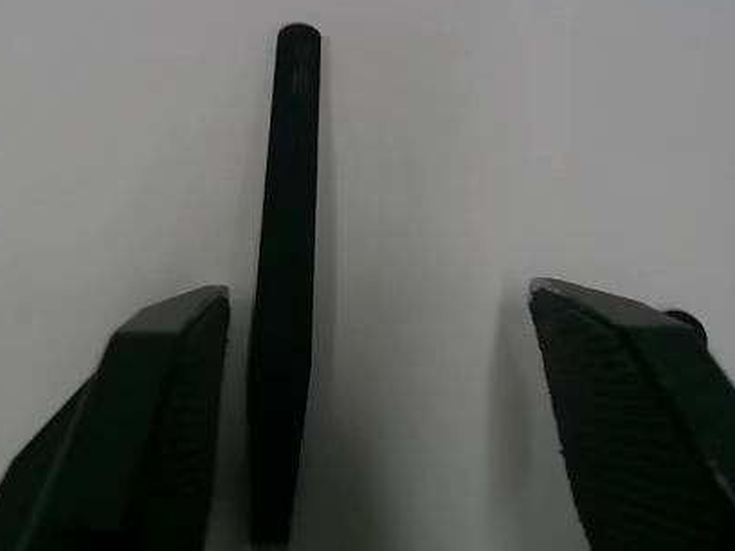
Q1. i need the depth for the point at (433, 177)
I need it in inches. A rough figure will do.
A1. 5 inches

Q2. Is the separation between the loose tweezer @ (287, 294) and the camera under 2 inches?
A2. No

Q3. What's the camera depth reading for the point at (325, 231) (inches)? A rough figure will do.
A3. 5 inches

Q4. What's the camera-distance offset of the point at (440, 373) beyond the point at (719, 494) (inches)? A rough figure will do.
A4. 2 inches

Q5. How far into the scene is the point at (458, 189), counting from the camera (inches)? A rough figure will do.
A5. 5 inches

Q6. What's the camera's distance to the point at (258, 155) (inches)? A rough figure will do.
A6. 5 inches

